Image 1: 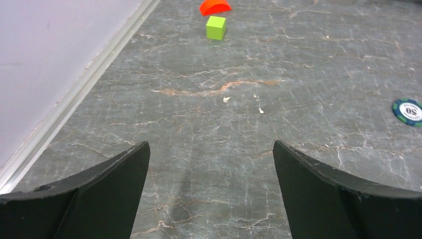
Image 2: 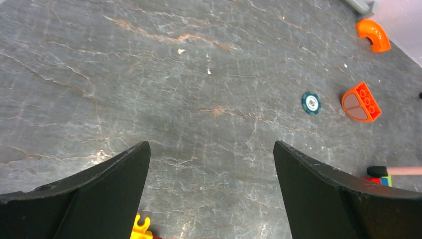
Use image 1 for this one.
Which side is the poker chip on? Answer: right
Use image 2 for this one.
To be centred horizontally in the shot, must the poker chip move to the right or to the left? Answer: left
